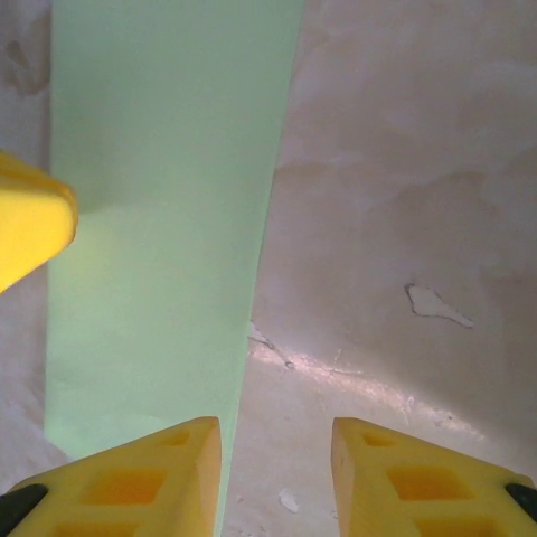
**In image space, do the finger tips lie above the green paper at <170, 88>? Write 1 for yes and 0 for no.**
0

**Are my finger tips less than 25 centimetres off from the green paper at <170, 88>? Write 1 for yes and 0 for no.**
1

